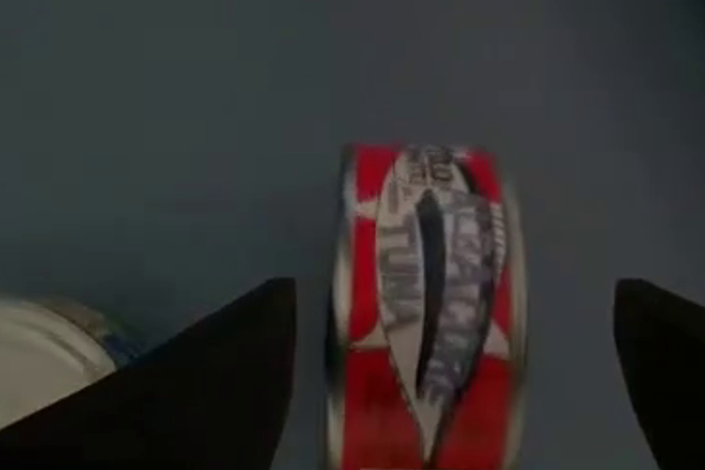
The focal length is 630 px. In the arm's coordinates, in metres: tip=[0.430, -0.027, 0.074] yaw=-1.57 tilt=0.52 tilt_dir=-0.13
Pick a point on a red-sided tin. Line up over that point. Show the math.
Red-sided tin: at (424, 326)
Going straight down, the gripper lands at: (457, 302)
Gap right in the picture ~ -0.006 m
Gap up in the picture ~ -0.004 m
Picture right, in the arm's axes = (cos(yaw), sin(yaw)) = (cos(-1.57), sin(-1.57)) = (0.001, -1.000)
Picture up, in the arm's axes = (-sin(yaw), cos(yaw)) = (1.000, 0.001)
Move = gap right * picture right + gap up * picture up = -0.006 * (0.001, -1.000) + (-0.004) * (1.000, 0.001) = (-0.004, 0.006) m
Target = tip + move = (0.430, -0.027) + (-0.004, 0.006) = (0.426, -0.021) m
Distance to move = sqrt((-0.004)**2 + 0.006**2) = 0.007 m
Already lined up (within 0.02 m)? 0.007 < 0.02, so yes
